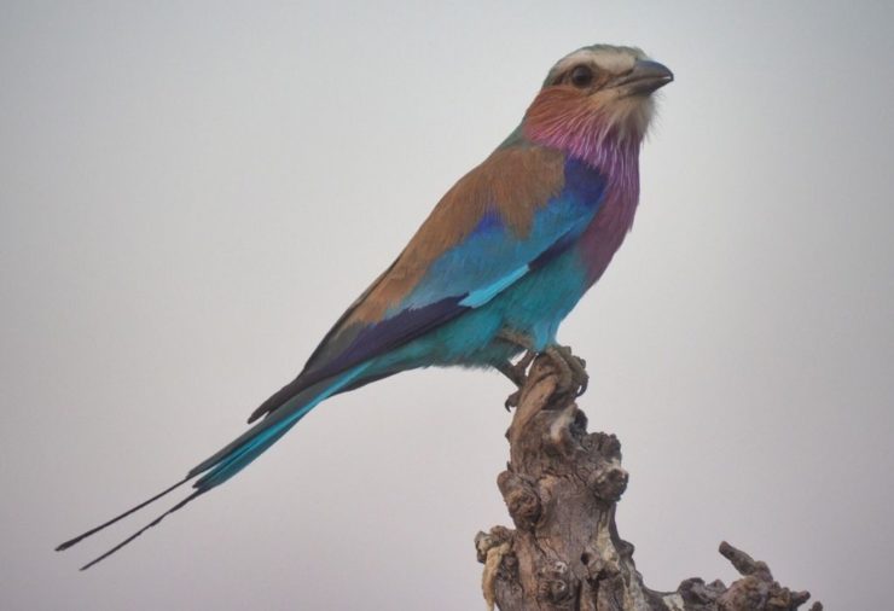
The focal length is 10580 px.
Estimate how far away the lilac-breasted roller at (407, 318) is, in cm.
451.0
